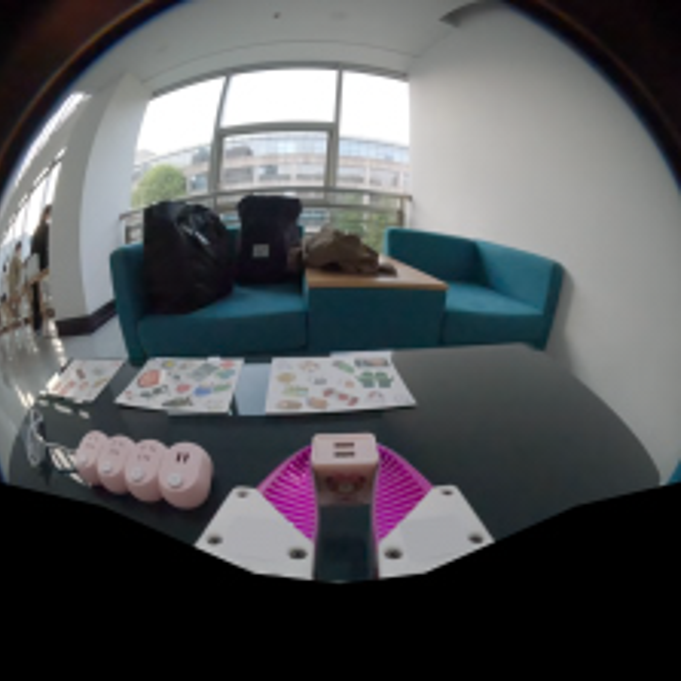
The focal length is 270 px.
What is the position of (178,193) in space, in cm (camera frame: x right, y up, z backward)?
(-185.8, 168.8, -228.8)

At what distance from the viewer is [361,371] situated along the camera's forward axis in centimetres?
45.0

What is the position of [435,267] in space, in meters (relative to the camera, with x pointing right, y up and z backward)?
(0.553, 0.429, -1.456)

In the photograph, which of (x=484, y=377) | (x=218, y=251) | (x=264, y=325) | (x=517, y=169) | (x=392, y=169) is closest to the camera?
(x=484, y=377)

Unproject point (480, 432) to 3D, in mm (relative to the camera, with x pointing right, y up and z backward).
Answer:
(191, -124, -312)

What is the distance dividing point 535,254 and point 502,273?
268 mm

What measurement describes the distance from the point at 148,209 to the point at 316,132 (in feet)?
8.453

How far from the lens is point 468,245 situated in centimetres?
144.6

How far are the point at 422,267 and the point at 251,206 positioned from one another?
0.976 metres

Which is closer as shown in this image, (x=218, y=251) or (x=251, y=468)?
(x=251, y=468)

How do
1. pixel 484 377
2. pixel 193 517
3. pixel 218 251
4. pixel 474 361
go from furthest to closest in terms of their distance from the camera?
pixel 218 251
pixel 474 361
pixel 484 377
pixel 193 517

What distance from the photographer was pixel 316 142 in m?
2.339

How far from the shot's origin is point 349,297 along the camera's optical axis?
0.786m

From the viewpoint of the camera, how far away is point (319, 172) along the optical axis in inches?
98.57

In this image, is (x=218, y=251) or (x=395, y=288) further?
(x=218, y=251)

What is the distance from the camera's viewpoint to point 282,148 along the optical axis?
232.1 cm

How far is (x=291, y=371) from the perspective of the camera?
1.447 ft

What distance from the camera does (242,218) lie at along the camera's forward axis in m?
1.088

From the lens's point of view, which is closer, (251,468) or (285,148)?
(251,468)

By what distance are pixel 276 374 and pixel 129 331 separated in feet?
2.294

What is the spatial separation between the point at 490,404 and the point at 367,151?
2998mm

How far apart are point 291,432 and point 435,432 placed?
184 mm

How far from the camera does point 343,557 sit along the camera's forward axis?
0.557 ft
